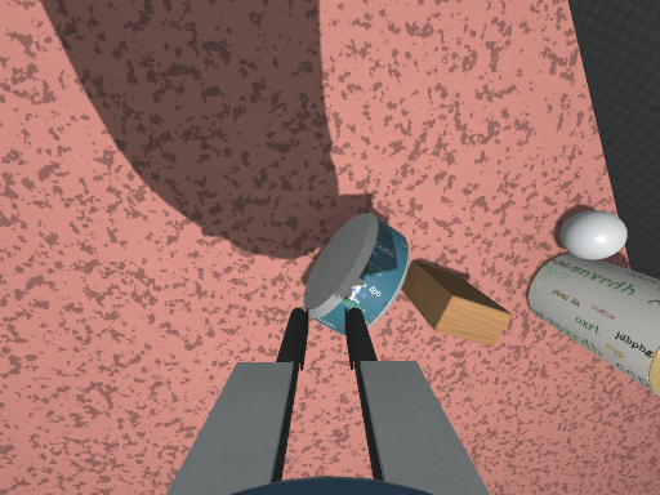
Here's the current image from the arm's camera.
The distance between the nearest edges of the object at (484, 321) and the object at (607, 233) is 9.1 centimeters.
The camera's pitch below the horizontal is 71 degrees.
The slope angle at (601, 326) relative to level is 90 degrees.
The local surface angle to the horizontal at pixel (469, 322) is 0 degrees.
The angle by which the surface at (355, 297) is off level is 3 degrees.
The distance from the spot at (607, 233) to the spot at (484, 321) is 13.2 centimeters.
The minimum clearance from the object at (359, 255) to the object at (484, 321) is 3.9 centimeters.
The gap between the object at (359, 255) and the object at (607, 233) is 15.9 centimeters.
